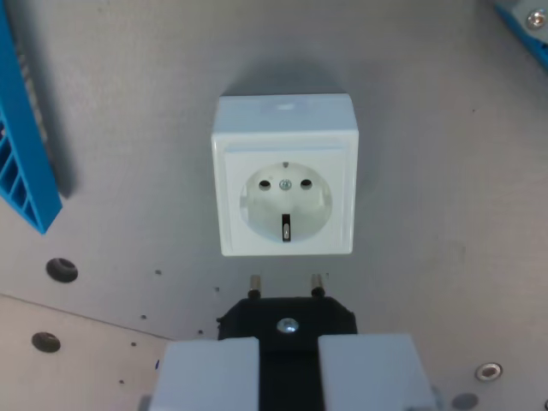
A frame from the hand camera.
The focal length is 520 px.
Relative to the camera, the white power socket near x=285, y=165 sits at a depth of 8.6 inches.
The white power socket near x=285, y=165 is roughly 2.3 inches across.
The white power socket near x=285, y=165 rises 1.9 inches from the tabletop.
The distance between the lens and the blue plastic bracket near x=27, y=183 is 9.5 inches.
